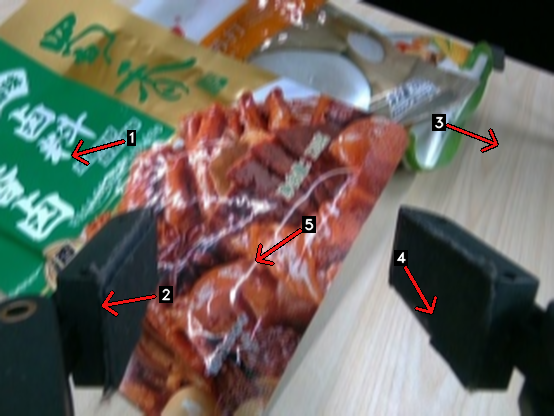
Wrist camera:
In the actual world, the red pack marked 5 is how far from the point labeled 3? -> 21.9 centimetres
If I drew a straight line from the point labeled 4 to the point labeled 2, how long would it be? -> 7.0 centimetres
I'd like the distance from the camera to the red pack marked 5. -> 15.3 centimetres
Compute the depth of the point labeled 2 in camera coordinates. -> 6.4 centimetres
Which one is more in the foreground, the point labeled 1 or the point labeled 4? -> The point labeled 4
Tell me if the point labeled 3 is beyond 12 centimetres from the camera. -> Yep
